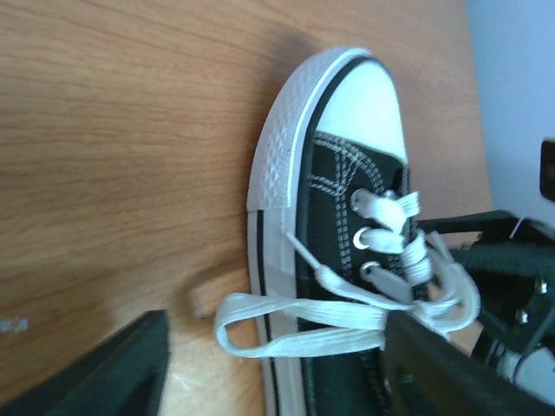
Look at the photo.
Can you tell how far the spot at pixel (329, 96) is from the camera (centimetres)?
Its depth is about 14.1 cm.
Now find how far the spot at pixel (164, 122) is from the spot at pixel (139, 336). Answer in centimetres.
It's about 7.4 cm.
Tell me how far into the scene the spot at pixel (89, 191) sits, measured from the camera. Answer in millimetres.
I'd estimate 100 mm.
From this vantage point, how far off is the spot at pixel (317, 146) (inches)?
About 5.3 in from the camera.
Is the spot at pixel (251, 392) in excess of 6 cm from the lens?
yes
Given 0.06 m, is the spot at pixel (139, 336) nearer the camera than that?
no
